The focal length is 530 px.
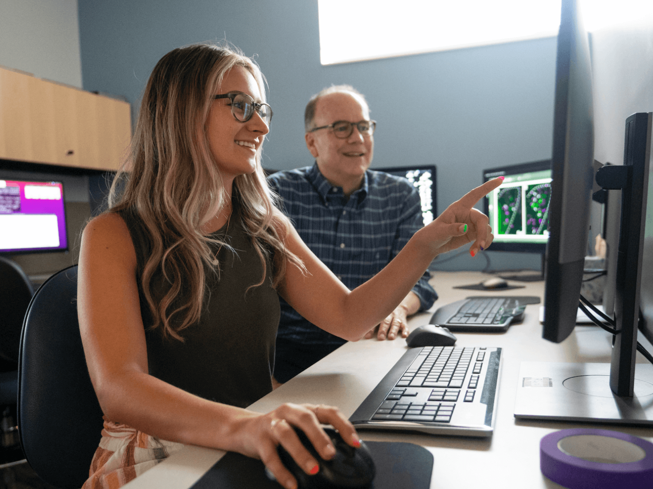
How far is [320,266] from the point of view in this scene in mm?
1173

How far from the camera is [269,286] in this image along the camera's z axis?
3.55ft

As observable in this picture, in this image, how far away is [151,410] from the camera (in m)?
0.66

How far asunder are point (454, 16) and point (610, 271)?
1943 mm

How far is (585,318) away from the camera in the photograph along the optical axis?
49.5 inches

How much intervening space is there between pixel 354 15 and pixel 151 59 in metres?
1.42

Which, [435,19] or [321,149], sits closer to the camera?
[321,149]

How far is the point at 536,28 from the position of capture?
2.60 metres

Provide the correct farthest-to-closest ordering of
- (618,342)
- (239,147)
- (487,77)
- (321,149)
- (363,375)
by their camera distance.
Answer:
(487,77) → (321,149) → (239,147) → (363,375) → (618,342)

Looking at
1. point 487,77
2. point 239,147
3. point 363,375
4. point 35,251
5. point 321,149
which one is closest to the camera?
point 363,375

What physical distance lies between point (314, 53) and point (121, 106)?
1.43 metres

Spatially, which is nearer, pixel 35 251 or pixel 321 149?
pixel 321 149

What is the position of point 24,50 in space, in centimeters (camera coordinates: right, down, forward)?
(-194, -124, 344)

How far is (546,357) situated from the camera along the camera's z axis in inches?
37.1

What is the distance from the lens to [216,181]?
104cm

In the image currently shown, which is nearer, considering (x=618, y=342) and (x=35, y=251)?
(x=618, y=342)

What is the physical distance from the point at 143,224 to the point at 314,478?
642 millimetres

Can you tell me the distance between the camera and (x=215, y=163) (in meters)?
1.05

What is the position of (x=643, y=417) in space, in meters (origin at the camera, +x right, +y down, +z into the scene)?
(0.37, 0.20, 0.60)

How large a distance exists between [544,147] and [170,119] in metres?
2.11

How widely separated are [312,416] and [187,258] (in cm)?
53

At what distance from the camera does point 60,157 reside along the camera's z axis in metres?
3.23

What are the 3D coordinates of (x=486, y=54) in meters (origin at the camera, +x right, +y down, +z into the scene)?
(0.80, -0.96, 2.66)
